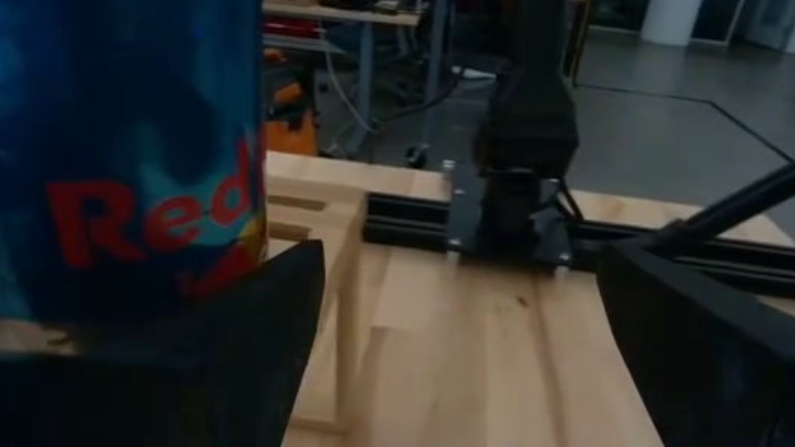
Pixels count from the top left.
To point right at the can at pixel (100, 118), I need to shift 67 mm to the left and 37 mm up.
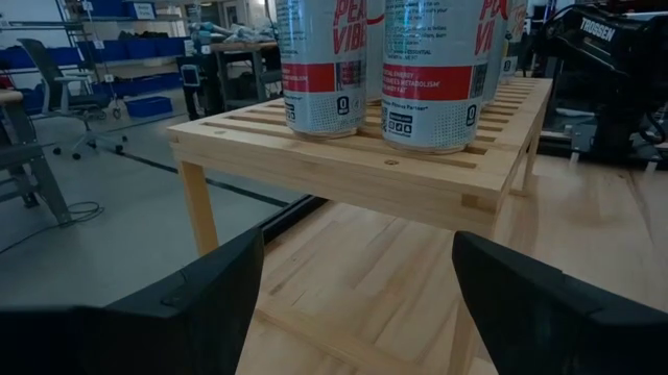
To point right at the tall white can at pixel (516, 32), I need to shift 194 mm to the right and 95 mm up.
